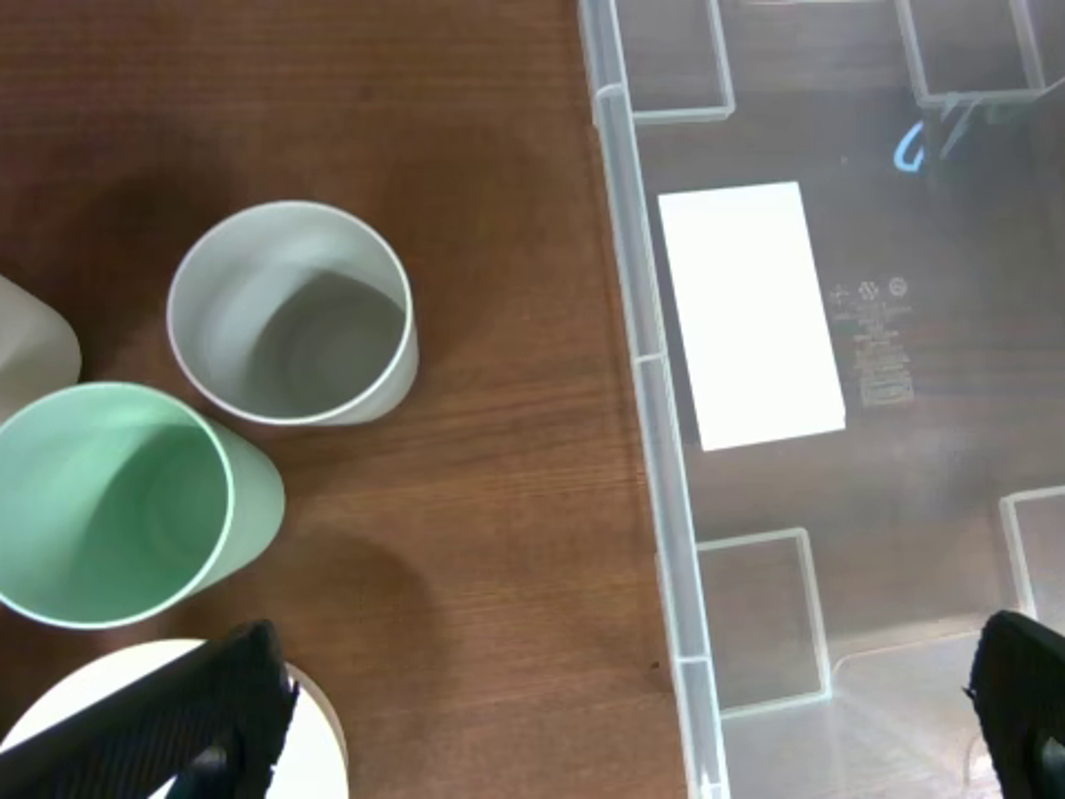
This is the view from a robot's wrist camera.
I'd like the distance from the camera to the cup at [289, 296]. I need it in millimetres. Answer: 297
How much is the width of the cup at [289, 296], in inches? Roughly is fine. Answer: 4
